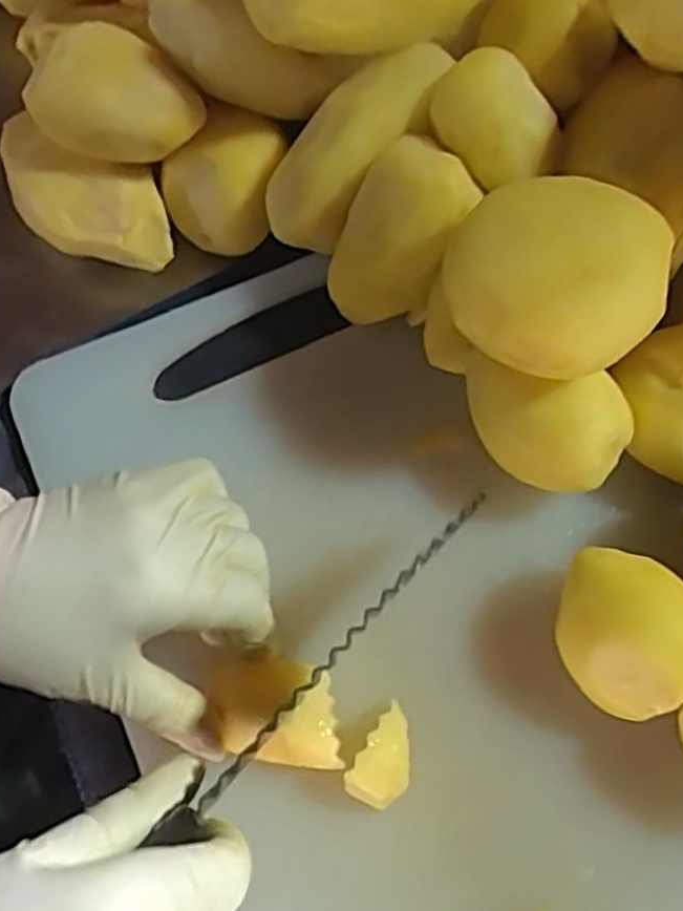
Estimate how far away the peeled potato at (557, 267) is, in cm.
29.4
